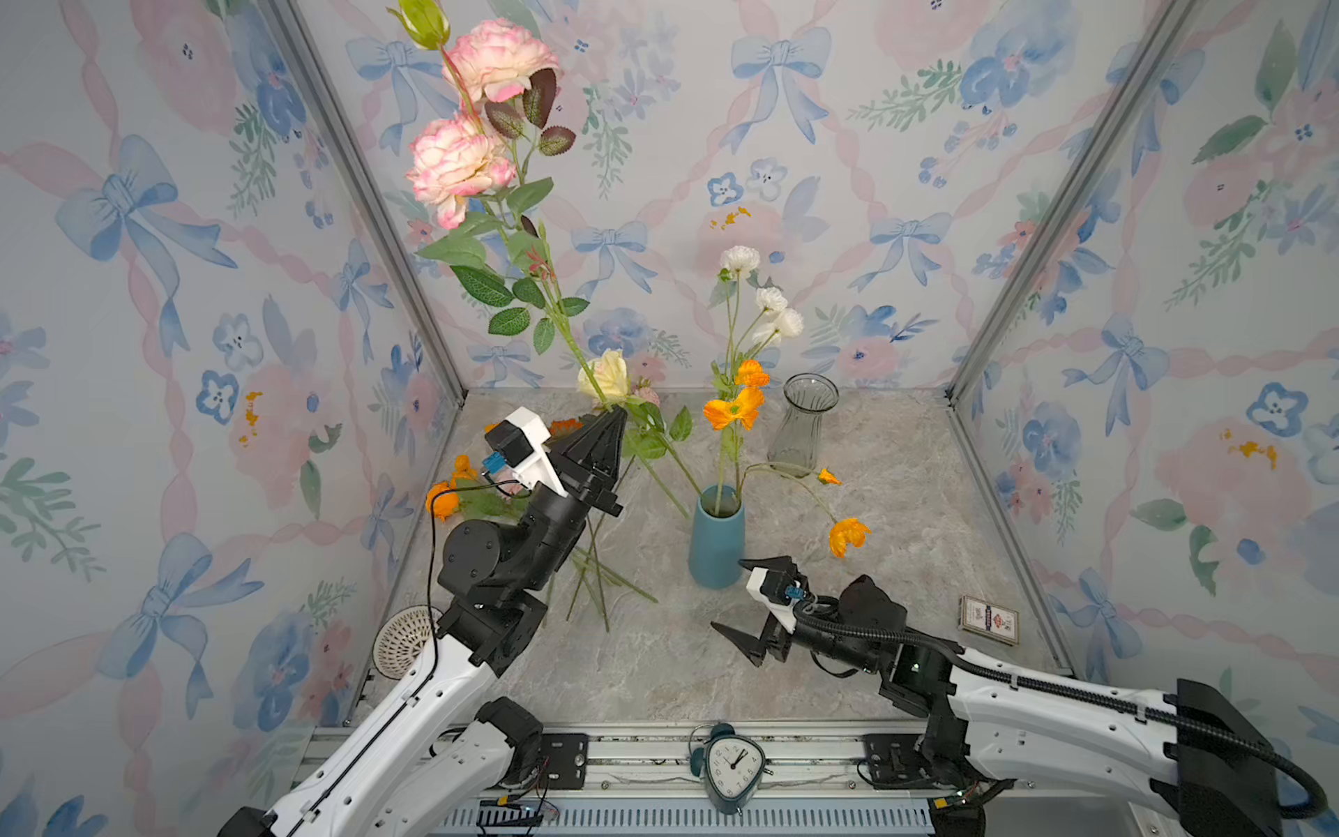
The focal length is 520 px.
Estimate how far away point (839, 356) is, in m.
1.195
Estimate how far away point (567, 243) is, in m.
0.986
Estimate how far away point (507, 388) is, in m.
1.257
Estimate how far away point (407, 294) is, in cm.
102.1
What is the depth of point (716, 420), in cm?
64.8
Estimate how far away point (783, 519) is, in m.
1.020
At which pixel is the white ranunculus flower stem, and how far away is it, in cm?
(770, 318), 76.9 cm
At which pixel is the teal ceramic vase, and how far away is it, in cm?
(717, 546), 90.1 cm
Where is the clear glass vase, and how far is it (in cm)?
(793, 448), 111.4 cm
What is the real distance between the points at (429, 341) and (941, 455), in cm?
111.9
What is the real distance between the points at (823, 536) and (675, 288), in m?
0.575
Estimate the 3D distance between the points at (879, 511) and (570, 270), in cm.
77.7
